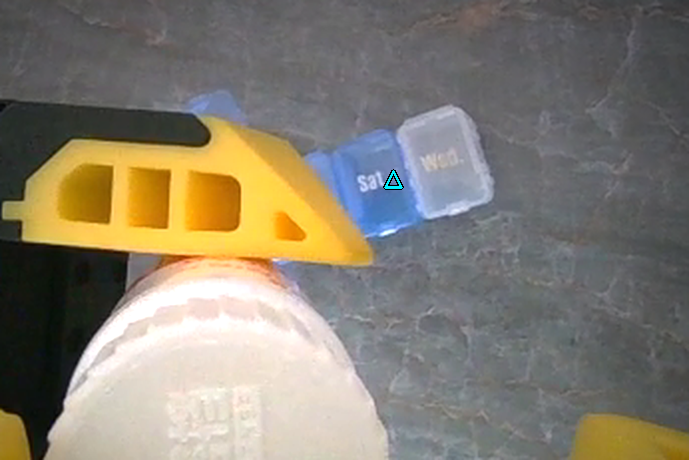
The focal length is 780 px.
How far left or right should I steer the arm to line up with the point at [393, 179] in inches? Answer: right by 1.5
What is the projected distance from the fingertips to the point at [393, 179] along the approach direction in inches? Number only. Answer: 8.1
